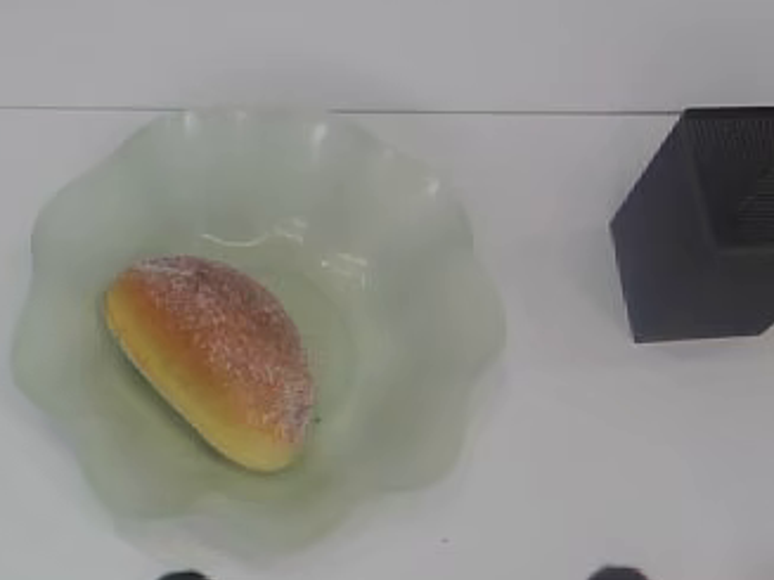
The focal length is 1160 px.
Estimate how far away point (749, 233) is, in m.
0.589
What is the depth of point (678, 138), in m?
0.536
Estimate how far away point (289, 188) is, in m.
0.582
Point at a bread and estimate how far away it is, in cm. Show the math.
Pixel: (197, 325)
Endpoints: (136, 265), (303, 432)
Size in pixels = √((303 - 136)² + (432 - 265)²) = 236 px
Real size ≈ 10.8 cm
Distance from the camera = focal length × real size / size in pixels = 1160 × 10.8 / 236 = 53.1 cm
